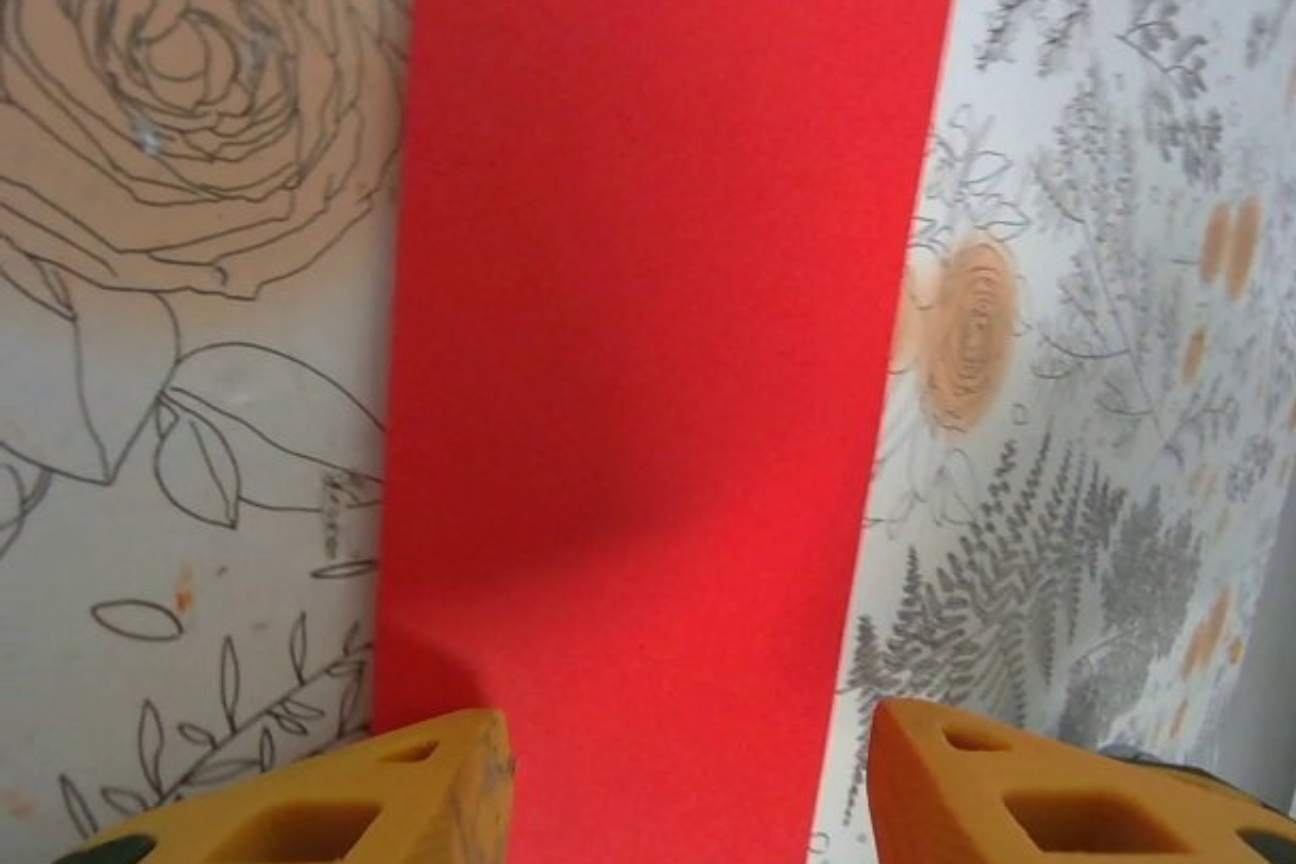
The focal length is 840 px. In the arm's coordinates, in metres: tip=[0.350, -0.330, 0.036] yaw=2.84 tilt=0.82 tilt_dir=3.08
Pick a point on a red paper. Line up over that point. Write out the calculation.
Red paper: at (639, 347)
Where the gripper would land: (563, 671)
Error right in the image ≈ 0.015 m
Error up in the image ≈ 0.040 m
Image right, in the arm's axes = (cos(yaw), sin(yaw)) = (cos(2.84), sin(2.84)) = (-0.955, 0.297)
Image up, in the arm's axes = (-sin(yaw), cos(yaw)) = (-0.297, -0.955)
Move = error right × image right + error up × image up = 0.015 × (-0.955, 0.297) + 0.040 × (-0.297, -0.955) = (-0.026, -0.034) m
Target = tip + move = (0.350, -0.330) + (-0.026, -0.034) = (0.324, -0.364) m
Length of the move = √((-0.026)² + (-0.034)²) = 0.043 m
Lined up before the move (within 0.02 m)? 0.043 ≥ 0.02, so no
